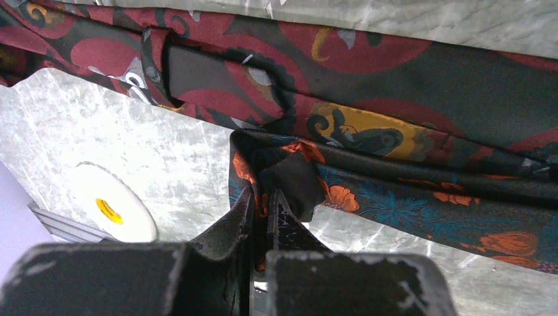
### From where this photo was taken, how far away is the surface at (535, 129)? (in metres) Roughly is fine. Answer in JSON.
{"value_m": 0.11}

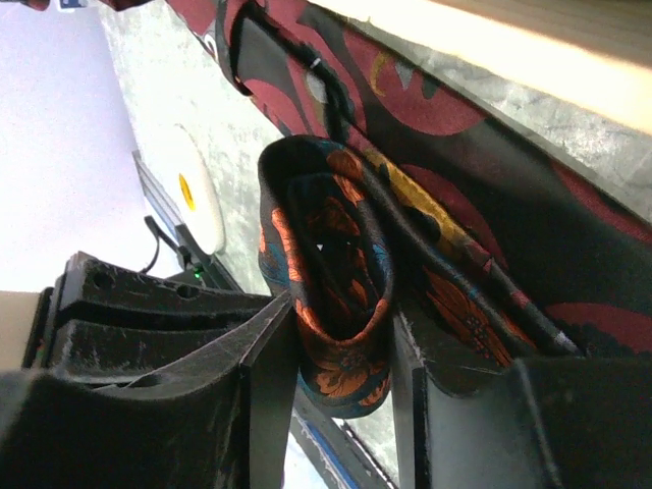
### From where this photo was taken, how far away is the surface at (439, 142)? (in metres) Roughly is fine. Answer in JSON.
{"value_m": 0.13}

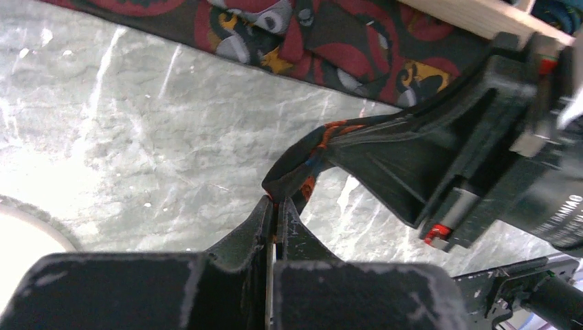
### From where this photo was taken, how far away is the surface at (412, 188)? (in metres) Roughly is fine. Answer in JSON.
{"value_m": 0.17}

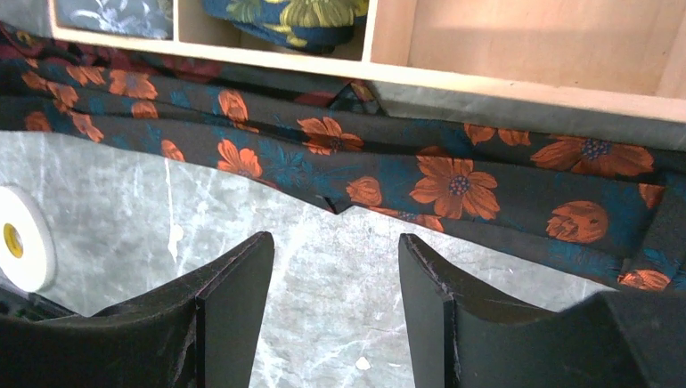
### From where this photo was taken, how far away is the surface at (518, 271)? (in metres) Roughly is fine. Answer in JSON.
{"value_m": 0.19}

